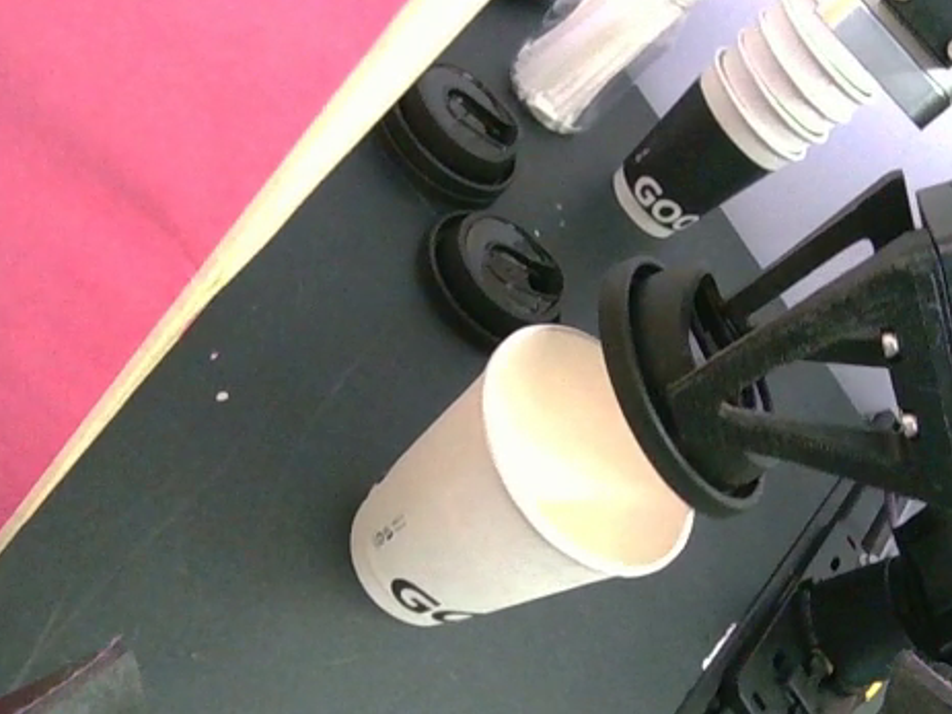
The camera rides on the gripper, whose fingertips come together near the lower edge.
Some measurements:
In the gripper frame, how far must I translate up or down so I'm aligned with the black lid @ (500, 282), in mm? The TCP, moving up or down in the end effector's frame to center on the black lid @ (500, 282), needs to go 43 mm down.
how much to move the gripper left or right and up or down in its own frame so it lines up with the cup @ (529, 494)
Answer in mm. The sideways and vertical offset from the gripper's axis to the cup @ (529, 494) is 3 mm to the right and 46 mm down.
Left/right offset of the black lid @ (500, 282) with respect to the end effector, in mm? Roughly 11 mm to the left for the black lid @ (500, 282).
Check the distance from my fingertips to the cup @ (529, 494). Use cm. 13.4 cm.
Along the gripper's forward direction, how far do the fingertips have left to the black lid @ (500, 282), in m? Around 0.332 m to go.
